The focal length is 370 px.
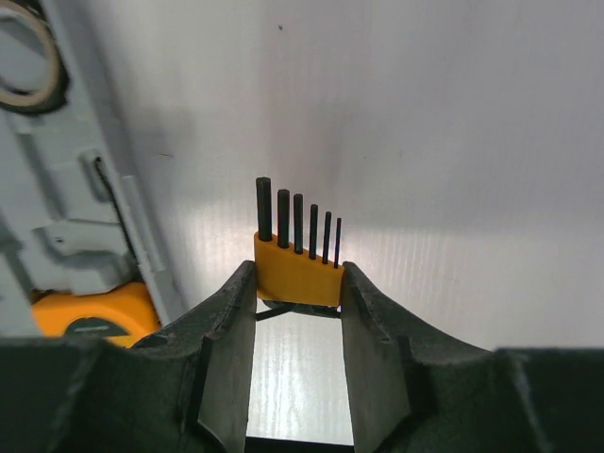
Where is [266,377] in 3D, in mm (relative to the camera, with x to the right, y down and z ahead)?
(-22, 88, 213)

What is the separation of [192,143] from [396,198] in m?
0.10

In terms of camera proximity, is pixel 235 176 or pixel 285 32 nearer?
pixel 285 32

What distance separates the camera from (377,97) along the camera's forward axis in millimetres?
152

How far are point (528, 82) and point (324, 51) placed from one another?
83 millimetres

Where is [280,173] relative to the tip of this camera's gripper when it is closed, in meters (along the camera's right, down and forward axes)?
(-0.009, -0.041, 0.017)

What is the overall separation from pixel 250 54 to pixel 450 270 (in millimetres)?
134

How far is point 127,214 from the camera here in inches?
6.40

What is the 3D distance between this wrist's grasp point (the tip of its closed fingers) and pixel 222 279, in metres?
0.06

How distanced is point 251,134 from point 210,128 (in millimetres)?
18

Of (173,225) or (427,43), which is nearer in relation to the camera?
(427,43)

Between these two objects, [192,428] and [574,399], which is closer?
[574,399]

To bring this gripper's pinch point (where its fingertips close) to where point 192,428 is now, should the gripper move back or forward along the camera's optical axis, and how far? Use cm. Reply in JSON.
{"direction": "back", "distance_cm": 8.8}

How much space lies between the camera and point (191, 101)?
0.518 ft

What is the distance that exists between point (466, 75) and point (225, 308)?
0.424ft

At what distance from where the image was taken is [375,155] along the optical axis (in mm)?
161

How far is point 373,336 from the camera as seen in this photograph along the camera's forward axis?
7.9cm

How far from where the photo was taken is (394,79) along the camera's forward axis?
149 mm

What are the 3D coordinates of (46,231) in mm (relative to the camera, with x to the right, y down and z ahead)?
(-124, 3, 175)

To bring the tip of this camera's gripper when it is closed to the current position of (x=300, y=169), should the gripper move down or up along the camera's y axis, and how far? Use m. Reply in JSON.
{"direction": "up", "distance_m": 0.042}

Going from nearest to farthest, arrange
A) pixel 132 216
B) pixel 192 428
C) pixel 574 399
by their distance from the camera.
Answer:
pixel 574 399
pixel 192 428
pixel 132 216

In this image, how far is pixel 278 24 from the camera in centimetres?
14.5

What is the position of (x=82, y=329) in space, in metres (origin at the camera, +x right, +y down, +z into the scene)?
(-0.107, 0.050, 0.175)

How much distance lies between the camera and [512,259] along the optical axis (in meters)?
0.17

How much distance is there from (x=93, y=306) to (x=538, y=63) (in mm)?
217

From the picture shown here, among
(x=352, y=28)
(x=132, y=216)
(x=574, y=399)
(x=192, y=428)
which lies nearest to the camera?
(x=574, y=399)

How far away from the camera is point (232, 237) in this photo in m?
0.18
